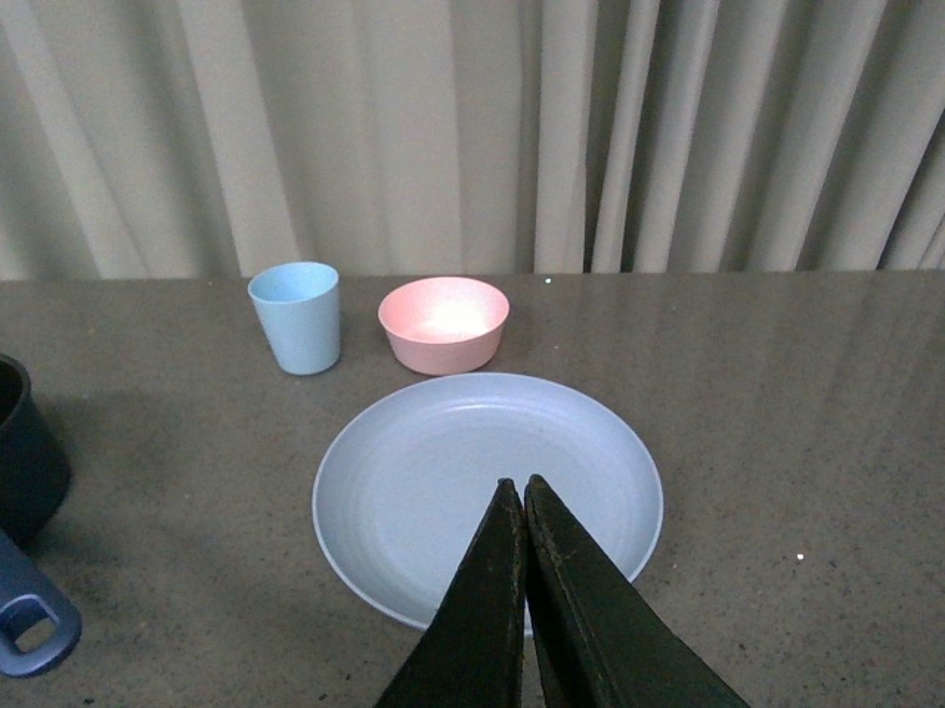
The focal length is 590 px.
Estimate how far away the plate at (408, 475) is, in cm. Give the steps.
Real span: about 22.0 cm
Opposite edges: (315, 530), (647, 452)
Apparent span = sqrt((647 - 315)^2 + (530 - 452)^2) = 341 px
Depth = focal length * real span / apparent span = 590 * 22.0 / 341 = 38.1 cm
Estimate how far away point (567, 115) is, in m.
0.584
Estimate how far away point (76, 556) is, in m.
0.368
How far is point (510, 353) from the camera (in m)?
0.553
